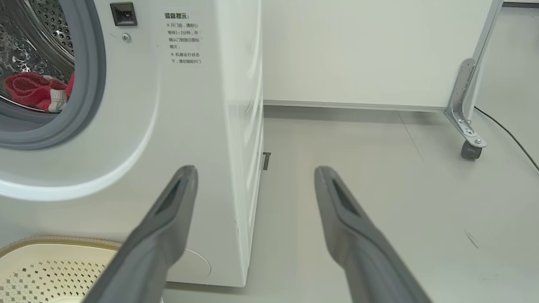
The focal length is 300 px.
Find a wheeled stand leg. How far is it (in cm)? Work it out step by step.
Position in the image: (473, 146)
Opposite edges: (458, 72), (469, 159)
Size in the image = √((469 − 458)² + (159 − 72)²) = 88 px
Physical size ≈ 24.0 cm
Distance from the camera = focal length × physical size / size in the image = 300 × 24.0 / 88 = 81.8 cm
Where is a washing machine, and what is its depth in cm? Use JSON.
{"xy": [112, 11], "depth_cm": 26.5}
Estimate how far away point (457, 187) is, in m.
0.697
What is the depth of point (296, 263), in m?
0.549
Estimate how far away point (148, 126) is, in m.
0.329
